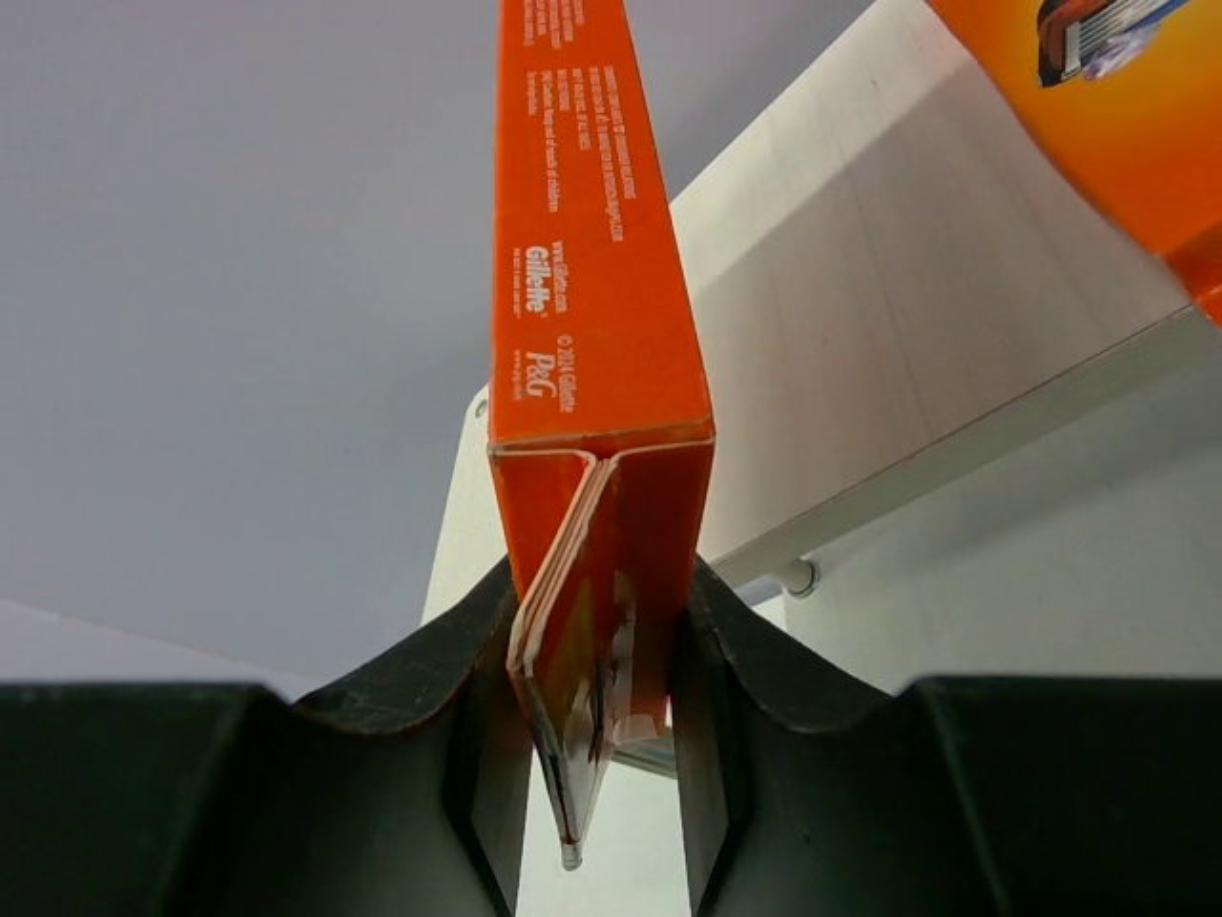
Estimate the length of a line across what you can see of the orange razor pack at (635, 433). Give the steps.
Actual size: about 2.5 cm
Edges: (489, 433), (715, 433)
Size in the image = 715 - 489 = 226 px
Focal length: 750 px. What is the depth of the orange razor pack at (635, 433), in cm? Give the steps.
Depth = focal length * actual size / size in the image = 750 * 2.5 / 226 = 8.3 cm
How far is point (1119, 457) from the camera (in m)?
0.42
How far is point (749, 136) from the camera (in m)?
0.31
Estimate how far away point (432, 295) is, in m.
0.44
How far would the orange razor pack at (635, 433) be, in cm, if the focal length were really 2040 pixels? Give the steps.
Depth = focal length * actual size / size in the image = 2040 * 2.5 / 226 = 22.6 cm
